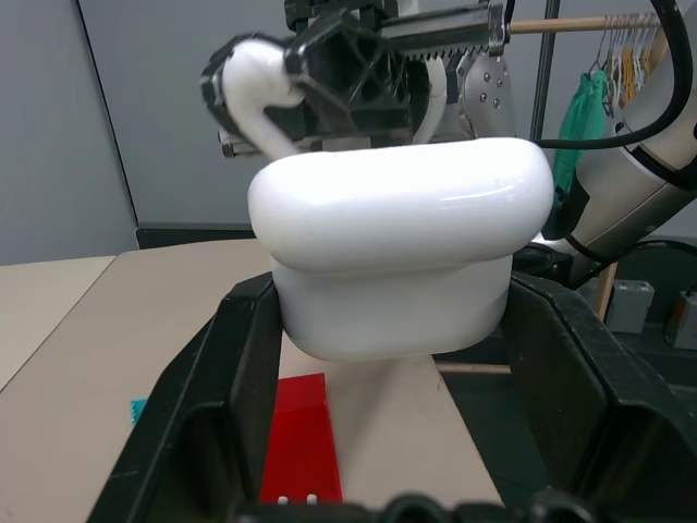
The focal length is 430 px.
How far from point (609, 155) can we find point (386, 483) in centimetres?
25.1

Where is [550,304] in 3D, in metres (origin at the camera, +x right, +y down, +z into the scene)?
(0.036, 0.007, 0.076)

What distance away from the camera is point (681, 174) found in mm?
248

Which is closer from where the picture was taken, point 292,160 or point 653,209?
point 292,160

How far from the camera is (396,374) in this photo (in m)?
0.347

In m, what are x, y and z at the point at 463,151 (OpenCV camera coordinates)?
(0.019, -0.019, 0.072)

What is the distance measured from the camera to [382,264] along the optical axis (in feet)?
0.240

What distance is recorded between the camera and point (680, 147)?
24.0 cm

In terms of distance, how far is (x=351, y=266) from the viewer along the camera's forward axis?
0.073 meters

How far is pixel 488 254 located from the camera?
72mm

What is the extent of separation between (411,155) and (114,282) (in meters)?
0.564

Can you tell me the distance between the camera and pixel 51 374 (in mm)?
387

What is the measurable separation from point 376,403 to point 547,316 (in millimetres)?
265

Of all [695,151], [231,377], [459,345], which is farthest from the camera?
[695,151]

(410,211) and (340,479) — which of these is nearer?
(410,211)

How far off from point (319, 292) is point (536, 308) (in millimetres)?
40

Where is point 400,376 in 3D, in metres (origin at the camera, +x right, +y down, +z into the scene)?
(0.041, 0.090, 0.344)

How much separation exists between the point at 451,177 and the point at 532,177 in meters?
0.013

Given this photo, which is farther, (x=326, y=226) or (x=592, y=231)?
(x=592, y=231)

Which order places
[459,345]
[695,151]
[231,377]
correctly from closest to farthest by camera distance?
[231,377], [459,345], [695,151]

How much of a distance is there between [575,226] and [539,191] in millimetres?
267

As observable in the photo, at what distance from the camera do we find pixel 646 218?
275mm

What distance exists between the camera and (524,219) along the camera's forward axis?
69mm
